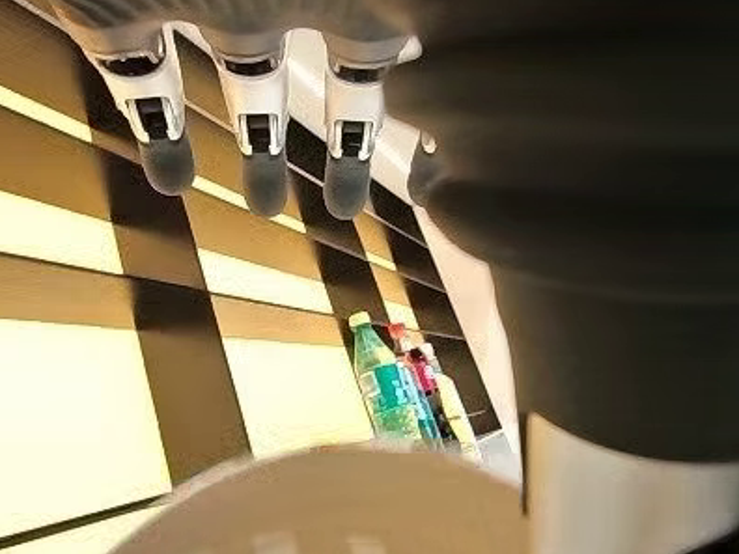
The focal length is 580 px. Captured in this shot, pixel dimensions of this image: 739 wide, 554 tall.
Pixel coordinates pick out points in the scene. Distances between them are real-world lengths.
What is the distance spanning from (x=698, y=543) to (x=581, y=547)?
1.3 cm

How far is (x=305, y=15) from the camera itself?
0.10 m

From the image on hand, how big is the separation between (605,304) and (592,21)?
0.03 metres

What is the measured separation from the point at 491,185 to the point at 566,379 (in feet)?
0.07

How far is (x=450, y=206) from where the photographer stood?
68 millimetres

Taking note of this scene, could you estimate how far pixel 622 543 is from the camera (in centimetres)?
7.4

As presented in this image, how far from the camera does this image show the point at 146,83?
0.14 m

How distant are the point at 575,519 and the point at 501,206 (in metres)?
0.04

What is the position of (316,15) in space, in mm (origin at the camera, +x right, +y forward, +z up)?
(-9, 103, 45)

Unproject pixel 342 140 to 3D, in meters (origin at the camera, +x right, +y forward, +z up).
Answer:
(-0.008, 0.173, 0.040)

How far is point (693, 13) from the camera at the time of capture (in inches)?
1.99

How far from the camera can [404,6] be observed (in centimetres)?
6.3

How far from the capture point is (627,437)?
0.07m

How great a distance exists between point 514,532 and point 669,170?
4.90 inches

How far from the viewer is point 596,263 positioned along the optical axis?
0.06 metres

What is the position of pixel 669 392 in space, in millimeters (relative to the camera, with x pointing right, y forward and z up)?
(29, 62, -12)

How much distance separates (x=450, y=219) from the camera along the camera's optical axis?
0.07 metres
